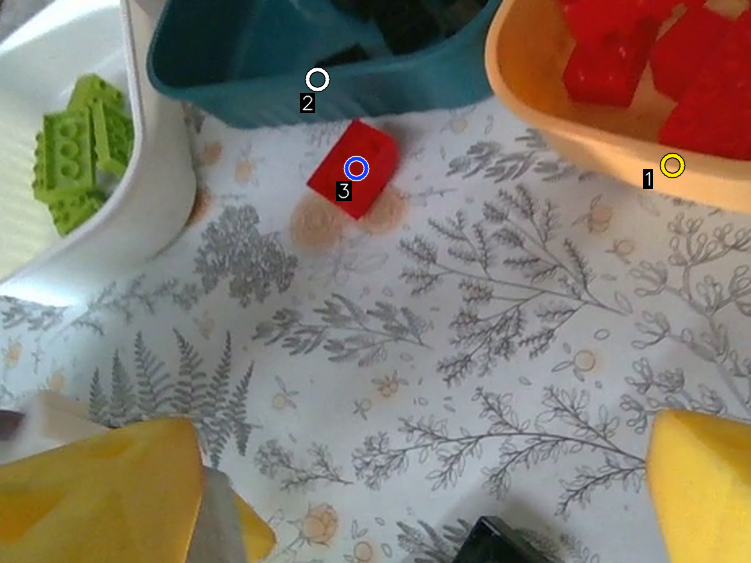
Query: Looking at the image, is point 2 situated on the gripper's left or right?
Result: Left.
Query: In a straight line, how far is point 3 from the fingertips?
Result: 263 millimetres.
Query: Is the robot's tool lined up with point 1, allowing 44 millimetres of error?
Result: No.
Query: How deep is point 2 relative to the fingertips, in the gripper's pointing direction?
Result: 255 millimetres.
